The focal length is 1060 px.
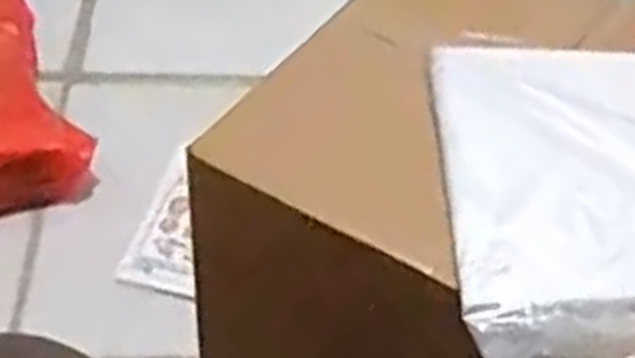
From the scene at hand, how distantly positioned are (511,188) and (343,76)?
0.10 metres

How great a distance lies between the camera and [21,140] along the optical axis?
86.6 cm

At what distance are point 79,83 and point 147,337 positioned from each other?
0.29 metres

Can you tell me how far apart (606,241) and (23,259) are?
0.56 metres

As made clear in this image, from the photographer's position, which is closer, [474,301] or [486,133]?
[474,301]

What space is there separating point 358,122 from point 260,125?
44mm

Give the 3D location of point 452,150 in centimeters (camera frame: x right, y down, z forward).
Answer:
(5.7, -1.2, 44.7)

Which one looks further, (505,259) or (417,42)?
(417,42)

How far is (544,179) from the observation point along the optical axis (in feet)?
1.43

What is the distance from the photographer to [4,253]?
851mm

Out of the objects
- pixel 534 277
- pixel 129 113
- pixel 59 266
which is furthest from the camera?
pixel 129 113

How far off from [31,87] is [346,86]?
55.8cm

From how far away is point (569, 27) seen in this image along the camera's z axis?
1.708ft

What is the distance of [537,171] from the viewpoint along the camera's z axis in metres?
0.44

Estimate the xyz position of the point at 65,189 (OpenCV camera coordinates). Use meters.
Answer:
(-0.205, 0.008, 0.879)

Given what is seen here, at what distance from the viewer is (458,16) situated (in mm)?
509

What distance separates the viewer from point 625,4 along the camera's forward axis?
0.54 meters

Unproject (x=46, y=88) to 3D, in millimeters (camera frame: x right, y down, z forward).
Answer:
(-244, -82, 974)

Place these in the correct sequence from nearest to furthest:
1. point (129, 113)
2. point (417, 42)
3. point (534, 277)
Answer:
point (534, 277) < point (417, 42) < point (129, 113)

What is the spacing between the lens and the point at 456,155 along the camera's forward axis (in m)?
0.44

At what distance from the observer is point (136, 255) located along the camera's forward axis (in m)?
0.84

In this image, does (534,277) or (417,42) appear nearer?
(534,277)

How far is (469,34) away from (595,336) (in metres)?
0.18
